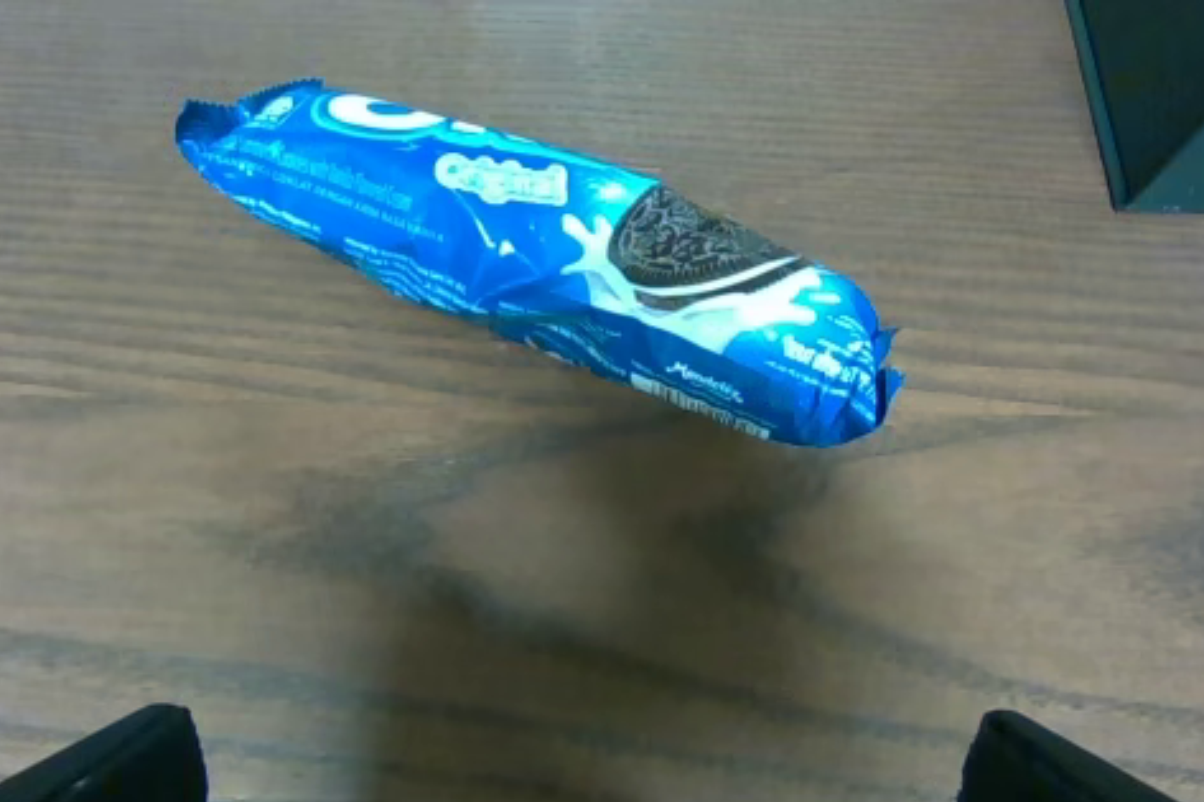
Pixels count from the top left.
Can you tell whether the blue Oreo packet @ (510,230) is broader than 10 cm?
no
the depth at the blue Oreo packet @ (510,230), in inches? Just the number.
7.7
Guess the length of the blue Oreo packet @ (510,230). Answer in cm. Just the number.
18.2
